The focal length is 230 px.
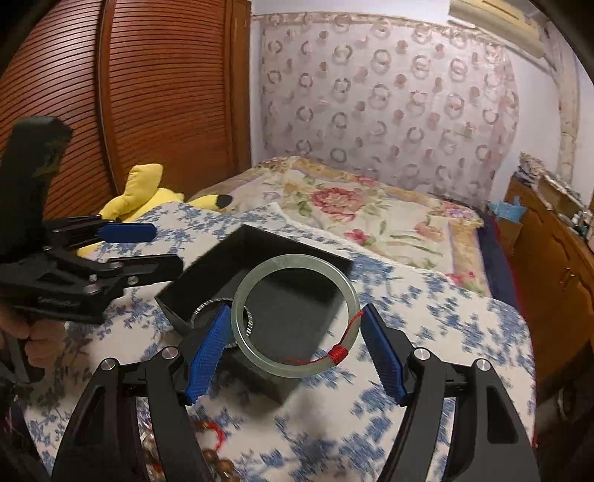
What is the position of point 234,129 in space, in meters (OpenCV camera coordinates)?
(-0.358, -0.704, 1.173)

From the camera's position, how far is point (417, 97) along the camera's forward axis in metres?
1.316

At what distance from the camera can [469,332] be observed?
0.630 ft

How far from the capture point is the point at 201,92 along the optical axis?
0.850m

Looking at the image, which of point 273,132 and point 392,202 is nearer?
point 392,202

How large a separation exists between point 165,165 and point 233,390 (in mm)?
990

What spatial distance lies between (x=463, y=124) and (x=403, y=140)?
56.9 cm

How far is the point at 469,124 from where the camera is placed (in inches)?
47.59

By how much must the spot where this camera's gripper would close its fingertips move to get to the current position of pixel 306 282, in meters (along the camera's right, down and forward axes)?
(0.010, -0.003, 0.104)

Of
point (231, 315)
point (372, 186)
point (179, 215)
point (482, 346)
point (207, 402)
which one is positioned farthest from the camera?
point (372, 186)

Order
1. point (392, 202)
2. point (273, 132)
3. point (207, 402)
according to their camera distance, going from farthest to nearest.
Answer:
point (273, 132), point (392, 202), point (207, 402)

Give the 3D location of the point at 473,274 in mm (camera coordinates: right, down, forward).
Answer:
(639, 88, 641)

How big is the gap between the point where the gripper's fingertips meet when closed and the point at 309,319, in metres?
0.093

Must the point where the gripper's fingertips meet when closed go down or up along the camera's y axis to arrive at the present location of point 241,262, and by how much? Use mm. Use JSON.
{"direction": "up", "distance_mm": 23}

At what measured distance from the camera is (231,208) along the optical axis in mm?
851

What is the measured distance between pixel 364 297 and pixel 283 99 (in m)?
2.113

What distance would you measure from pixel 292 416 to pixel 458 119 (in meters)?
2.045

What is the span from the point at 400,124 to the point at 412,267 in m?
1.439

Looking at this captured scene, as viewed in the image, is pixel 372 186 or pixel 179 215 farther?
pixel 372 186

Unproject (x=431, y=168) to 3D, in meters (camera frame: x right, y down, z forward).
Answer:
(1.139, -0.689, 1.585)

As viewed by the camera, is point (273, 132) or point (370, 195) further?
point (273, 132)

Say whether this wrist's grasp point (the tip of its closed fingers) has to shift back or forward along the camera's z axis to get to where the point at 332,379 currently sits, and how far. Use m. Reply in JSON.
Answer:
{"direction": "forward", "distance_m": 0.040}

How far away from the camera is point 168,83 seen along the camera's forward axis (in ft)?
2.163

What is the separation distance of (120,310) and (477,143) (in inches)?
85.35

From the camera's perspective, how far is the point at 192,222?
36.0cm

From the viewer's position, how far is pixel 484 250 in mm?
758

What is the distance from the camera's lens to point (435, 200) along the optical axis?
3.561 ft
